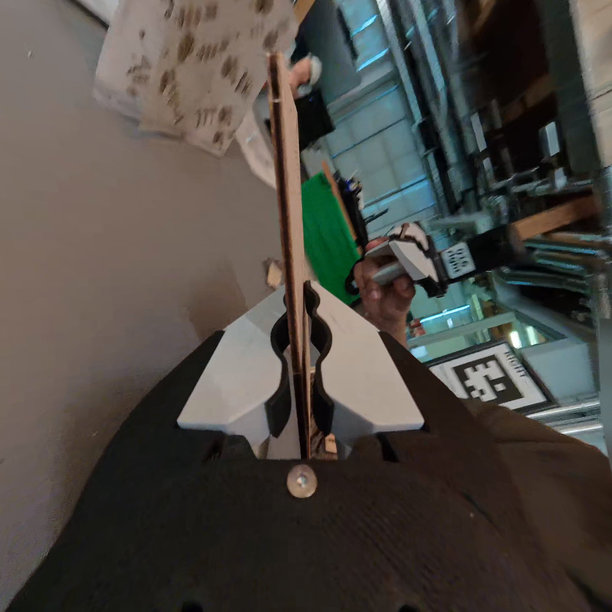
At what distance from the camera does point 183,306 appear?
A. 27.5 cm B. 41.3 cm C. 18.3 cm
C.
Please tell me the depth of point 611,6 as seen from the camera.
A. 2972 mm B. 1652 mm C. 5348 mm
B.
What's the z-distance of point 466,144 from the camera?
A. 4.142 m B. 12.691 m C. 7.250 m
A.
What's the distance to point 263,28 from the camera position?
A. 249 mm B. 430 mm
A.
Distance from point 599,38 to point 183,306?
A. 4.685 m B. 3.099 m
B.
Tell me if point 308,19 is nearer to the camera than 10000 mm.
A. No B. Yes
B.
